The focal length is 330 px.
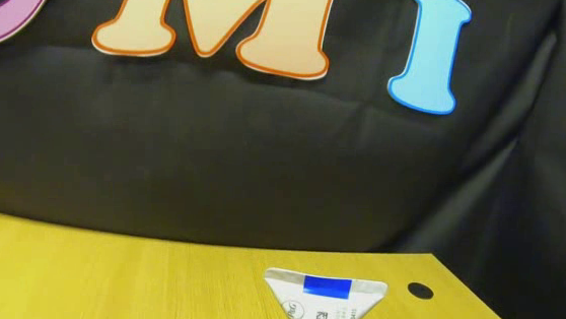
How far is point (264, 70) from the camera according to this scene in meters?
0.462

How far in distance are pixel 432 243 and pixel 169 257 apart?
1.732ft

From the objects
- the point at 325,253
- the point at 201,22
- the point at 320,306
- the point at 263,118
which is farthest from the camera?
the point at 325,253

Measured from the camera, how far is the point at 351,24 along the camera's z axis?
47.3cm

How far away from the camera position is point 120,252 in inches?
16.69

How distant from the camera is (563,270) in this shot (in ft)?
1.555

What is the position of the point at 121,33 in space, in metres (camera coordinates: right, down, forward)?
(-0.230, -0.205, 0.385)

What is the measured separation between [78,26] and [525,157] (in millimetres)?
901

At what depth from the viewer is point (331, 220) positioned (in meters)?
0.567

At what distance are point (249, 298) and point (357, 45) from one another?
455 millimetres

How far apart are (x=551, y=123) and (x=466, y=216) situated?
331mm

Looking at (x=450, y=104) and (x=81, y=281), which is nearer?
(x=81, y=281)

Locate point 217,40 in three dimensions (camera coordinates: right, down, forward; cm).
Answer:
(-9.6, -19.4, 43.0)

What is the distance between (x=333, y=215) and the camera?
56.4cm

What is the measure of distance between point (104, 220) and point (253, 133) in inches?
11.51

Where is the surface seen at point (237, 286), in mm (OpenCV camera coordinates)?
(-66, 194, 407)

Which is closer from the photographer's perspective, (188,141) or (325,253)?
(188,141)

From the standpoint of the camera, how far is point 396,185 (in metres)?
0.571

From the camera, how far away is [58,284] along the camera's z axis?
313 millimetres

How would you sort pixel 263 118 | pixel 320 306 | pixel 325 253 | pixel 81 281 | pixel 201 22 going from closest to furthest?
pixel 320 306, pixel 81 281, pixel 201 22, pixel 263 118, pixel 325 253

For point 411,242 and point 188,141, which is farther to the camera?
point 411,242

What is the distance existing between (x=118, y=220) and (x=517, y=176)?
0.822 meters

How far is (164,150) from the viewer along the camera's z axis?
464 millimetres
